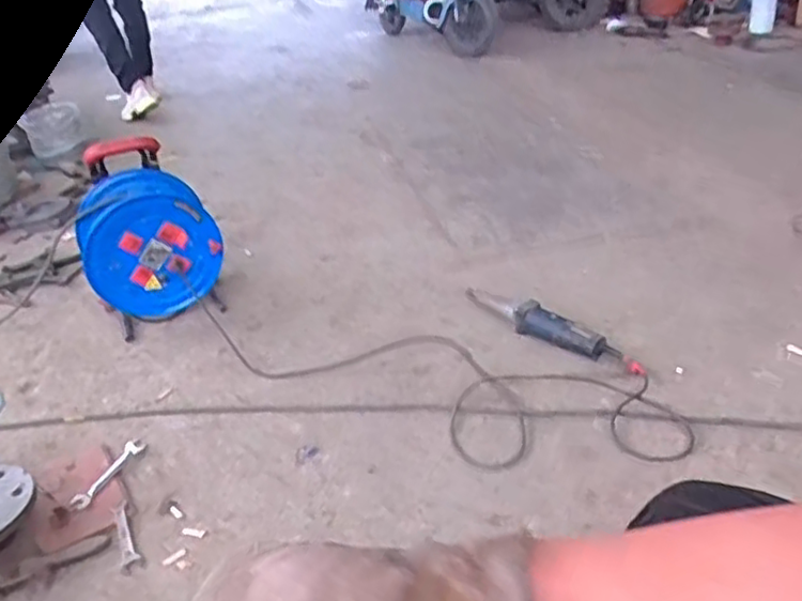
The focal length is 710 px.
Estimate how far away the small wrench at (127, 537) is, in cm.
115.4
